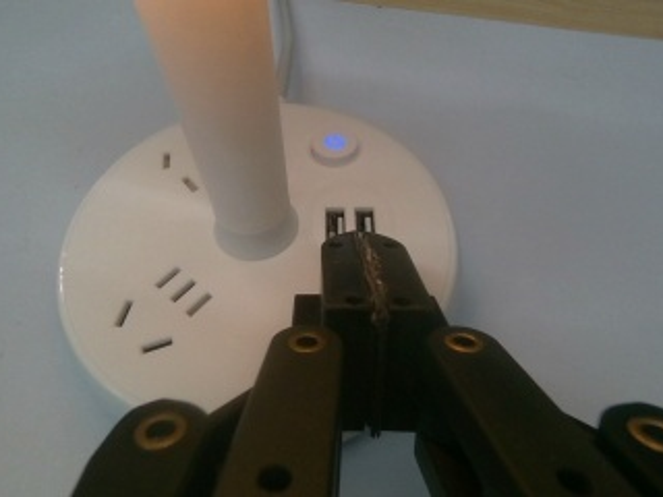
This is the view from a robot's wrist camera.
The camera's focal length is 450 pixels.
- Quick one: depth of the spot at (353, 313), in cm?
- About 7.8 cm
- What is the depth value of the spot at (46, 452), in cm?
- About 12.2 cm
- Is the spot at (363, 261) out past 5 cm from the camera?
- Yes
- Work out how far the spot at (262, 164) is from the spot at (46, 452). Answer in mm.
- About 101 mm
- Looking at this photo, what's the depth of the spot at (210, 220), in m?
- About 0.131 m
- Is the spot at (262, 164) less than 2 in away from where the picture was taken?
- No
